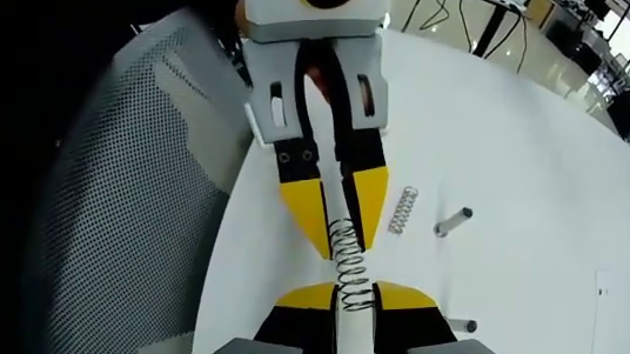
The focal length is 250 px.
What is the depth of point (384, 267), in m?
0.230
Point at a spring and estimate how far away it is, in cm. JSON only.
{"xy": [403, 208], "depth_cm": 25.7}
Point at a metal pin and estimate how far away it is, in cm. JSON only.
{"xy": [443, 227], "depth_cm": 23.9}
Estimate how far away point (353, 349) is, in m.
0.188
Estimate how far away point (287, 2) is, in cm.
8.2
